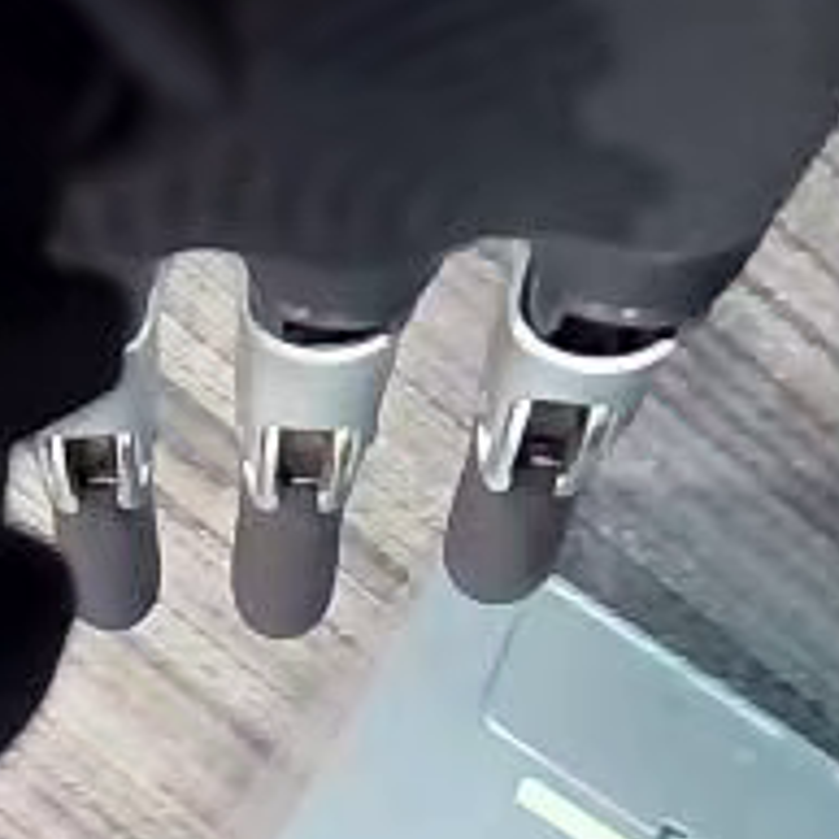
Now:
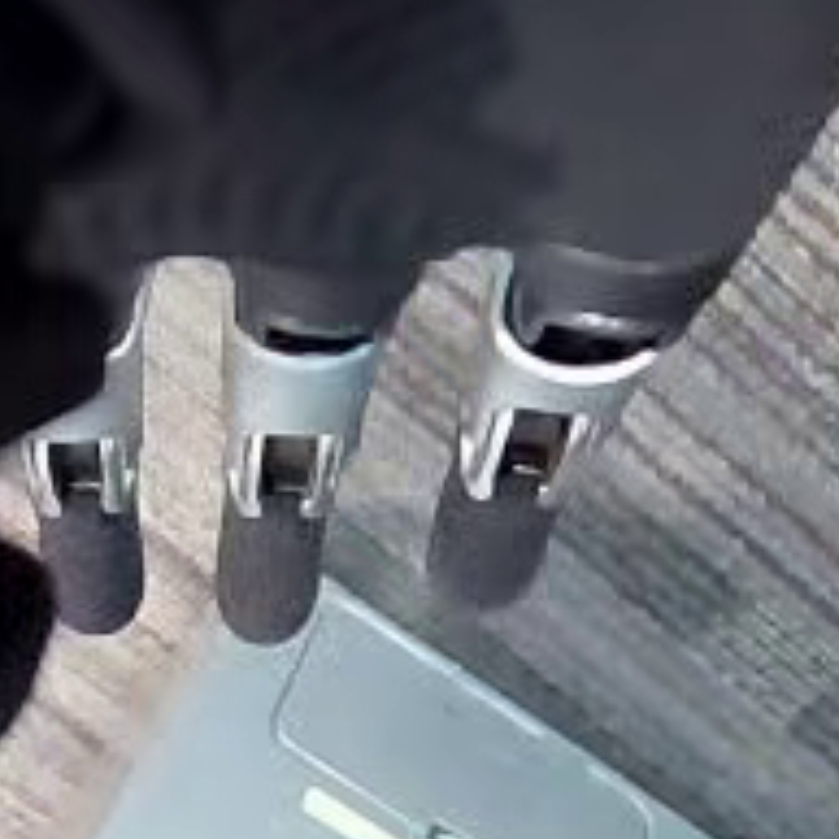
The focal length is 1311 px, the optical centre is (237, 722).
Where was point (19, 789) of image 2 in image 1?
[185, 796]
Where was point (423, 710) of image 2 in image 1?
[644, 707]
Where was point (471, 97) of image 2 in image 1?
on the gripper
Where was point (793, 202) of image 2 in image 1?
out of view
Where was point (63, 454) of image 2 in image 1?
on the gripper
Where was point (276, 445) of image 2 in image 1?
on the gripper
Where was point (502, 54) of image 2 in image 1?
on the gripper
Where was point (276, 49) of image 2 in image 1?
on the gripper
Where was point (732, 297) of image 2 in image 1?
out of view
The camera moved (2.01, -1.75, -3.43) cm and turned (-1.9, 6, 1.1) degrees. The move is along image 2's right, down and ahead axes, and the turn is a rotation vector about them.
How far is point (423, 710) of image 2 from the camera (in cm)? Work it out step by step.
Match in image 1: (644, 707)
Lens distortion: small
Without the rotation = (644, 707) rotated by (1.9, -6, -1.1) degrees = (497, 658)
Shift in x = 497 − 423 = 74 px
Pixels from centre = 497 − 237 = 260 px
Depth = (focal length × move right − pixels from centre × move ahead) / shift = (1311 × 2.01 − 260 × (-3.43)) / 74 = (2635.11 − (-891.8)) / 74 = 3526.91 / 74 = 47.7 cm
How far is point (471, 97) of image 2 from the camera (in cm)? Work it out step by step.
Match in image 1: it moves with the camera, so can't triangulate
Depth ≈ 7.3 cm
